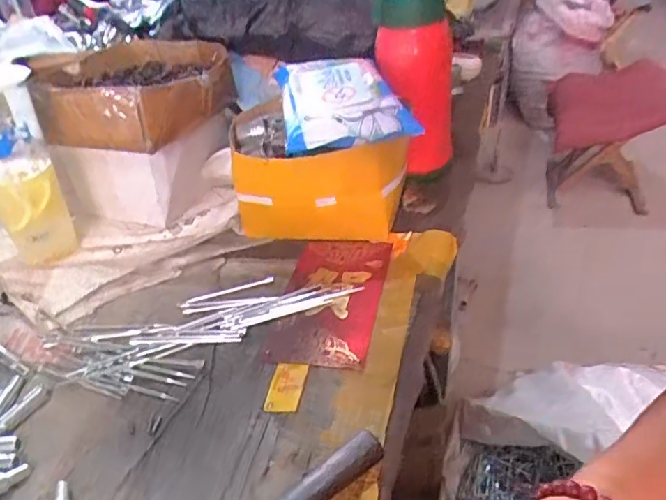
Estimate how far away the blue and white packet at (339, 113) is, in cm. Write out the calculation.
Opposite edges: (285, 150), (424, 129)
Physical size ≈ 12.8 cm
Apparent size = √((424 − 285)² + (150 − 129)²) = 141 px
Focal length ≈ 530 px
Depth = focal length × physical size / apparent size = 530 × 12.8 / 141 = 48.1 cm
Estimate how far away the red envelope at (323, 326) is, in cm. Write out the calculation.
Opposite edges: (341, 241), (311, 366)
Physical size ≈ 11.2 cm
Apparent size = √((341 − 311)² + (366 − 241)²) = 129 px
Depth = focal length × physical size / apparent size = 530 × 11.2 / 129 = 46.0 cm
